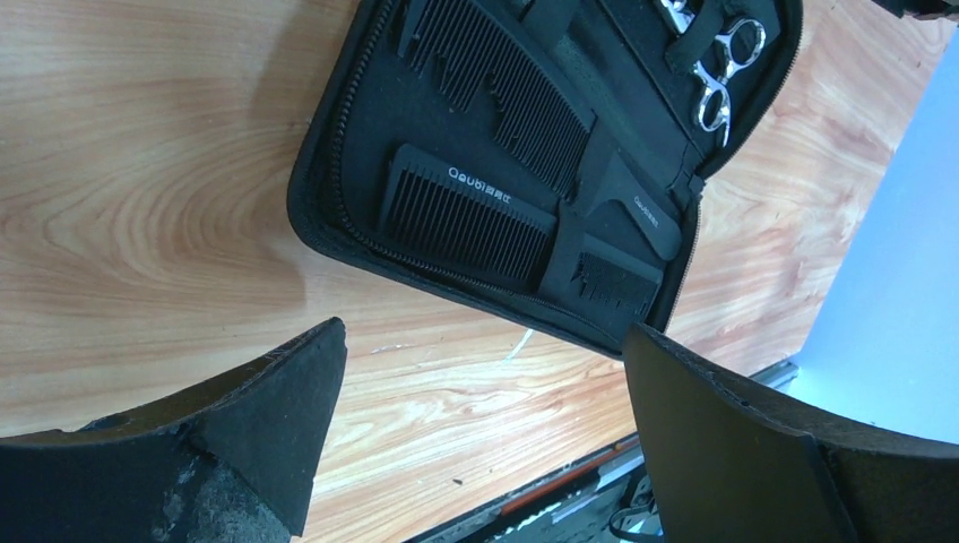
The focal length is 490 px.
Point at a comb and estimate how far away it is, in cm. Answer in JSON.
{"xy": [471, 229], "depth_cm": 16.8}
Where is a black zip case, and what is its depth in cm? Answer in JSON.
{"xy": [510, 157], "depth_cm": 17.1}
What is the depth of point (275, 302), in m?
0.154
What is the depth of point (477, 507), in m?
0.279
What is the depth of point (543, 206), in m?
0.187
